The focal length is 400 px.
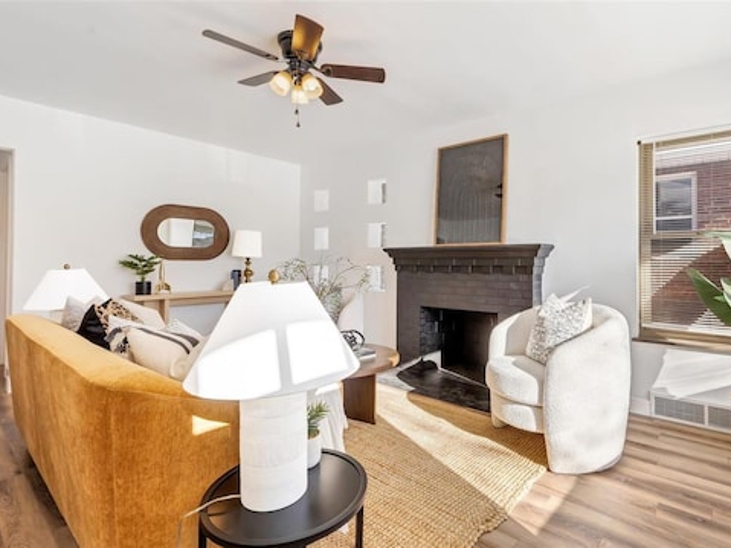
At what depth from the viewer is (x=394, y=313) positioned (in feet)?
14.2

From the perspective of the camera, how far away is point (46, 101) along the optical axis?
3765 millimetres

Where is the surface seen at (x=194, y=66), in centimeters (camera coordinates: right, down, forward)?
(-116, -144, 296)

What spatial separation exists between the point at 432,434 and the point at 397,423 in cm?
29

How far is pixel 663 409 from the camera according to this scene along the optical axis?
2.59 m

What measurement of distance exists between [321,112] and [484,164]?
157 cm

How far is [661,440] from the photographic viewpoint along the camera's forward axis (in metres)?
2.32

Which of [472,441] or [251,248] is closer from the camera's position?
[472,441]

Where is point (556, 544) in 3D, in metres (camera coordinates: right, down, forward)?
(0.76, 1.07, 1.51)

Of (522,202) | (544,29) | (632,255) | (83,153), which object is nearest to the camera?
(544,29)

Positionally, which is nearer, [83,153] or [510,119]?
[510,119]

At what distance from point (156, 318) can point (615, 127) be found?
341 centimetres

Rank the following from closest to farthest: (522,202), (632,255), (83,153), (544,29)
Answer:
1. (544,29)
2. (632,255)
3. (522,202)
4. (83,153)

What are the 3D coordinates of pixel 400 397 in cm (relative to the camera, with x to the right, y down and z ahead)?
(31, 102, 330)

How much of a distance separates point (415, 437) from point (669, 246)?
226 centimetres

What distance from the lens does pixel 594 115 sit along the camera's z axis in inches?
117

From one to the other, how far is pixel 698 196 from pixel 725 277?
59cm

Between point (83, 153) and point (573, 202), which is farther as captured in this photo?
point (83, 153)

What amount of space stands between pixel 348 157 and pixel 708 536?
14.6ft

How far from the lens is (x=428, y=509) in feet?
5.84

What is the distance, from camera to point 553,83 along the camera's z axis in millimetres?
2862

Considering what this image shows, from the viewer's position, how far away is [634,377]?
2.74 m

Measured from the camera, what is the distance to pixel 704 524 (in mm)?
1547
